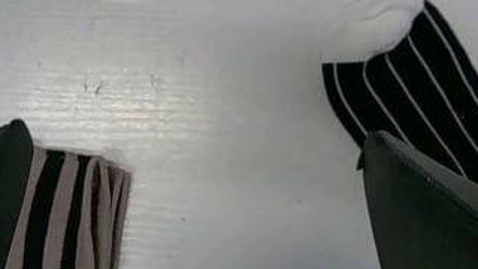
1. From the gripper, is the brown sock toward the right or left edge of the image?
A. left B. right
A
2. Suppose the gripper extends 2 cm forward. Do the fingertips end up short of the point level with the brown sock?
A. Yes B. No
A
